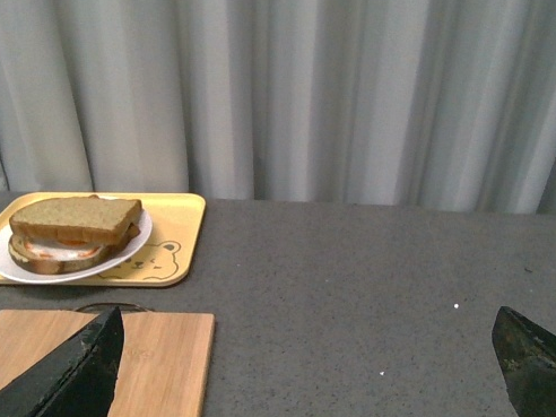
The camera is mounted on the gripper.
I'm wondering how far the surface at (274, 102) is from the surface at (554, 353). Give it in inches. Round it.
25 inches

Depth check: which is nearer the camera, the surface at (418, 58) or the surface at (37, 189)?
the surface at (418, 58)

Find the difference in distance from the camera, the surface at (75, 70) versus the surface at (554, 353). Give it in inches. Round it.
23 inches

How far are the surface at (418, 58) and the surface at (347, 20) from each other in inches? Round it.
4 inches

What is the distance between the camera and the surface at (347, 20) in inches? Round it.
25 inches

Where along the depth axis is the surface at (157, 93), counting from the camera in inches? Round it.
26 inches

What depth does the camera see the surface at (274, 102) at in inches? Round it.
27 inches

